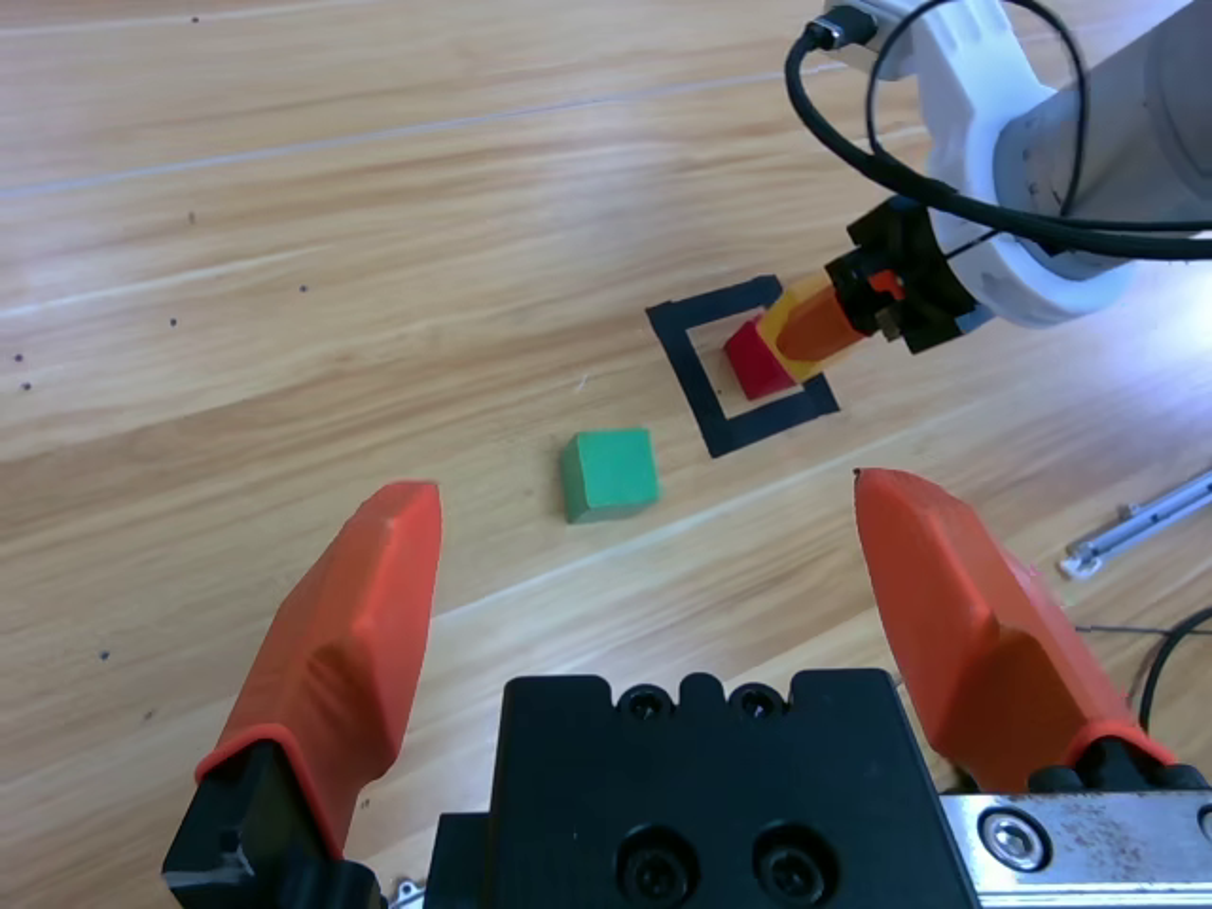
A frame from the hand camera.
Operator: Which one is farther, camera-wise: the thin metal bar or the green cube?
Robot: the thin metal bar
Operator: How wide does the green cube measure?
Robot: 5.5 centimetres
